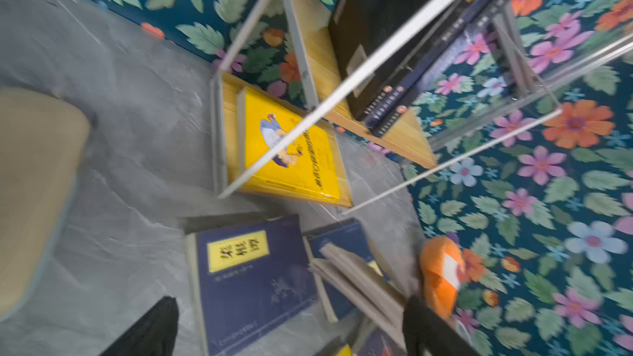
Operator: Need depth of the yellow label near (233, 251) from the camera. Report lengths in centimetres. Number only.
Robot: 31.4
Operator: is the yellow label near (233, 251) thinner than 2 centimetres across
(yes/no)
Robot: no
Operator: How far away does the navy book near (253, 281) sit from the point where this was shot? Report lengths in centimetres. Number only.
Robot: 32.3
